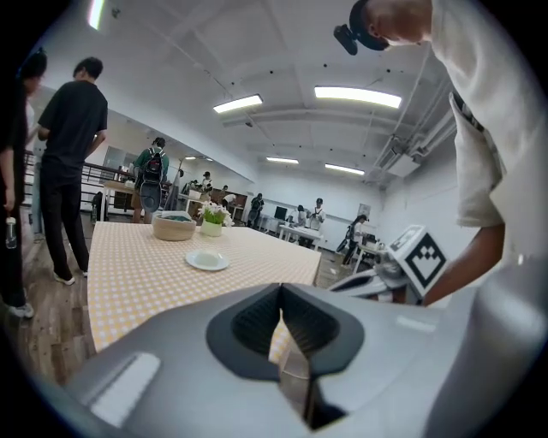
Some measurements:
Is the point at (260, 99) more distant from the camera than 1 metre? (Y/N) Y.
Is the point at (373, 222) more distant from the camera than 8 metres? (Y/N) N.
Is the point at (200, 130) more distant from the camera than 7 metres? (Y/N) N.
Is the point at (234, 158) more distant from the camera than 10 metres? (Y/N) N.
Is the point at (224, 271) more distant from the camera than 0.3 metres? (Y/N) Y.
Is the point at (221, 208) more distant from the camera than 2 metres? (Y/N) N.
